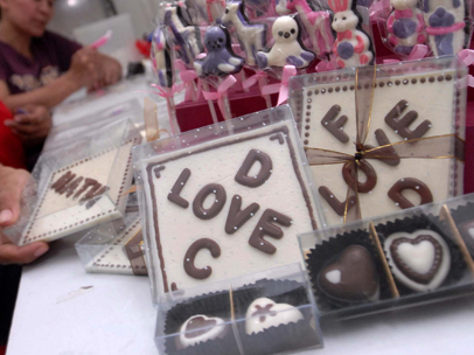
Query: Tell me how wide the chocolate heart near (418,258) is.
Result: I'd put it at 4.2 centimetres.
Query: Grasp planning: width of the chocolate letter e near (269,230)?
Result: 2.2 centimetres
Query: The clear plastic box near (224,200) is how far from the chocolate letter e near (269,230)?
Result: It comes to 4.6 centimetres.
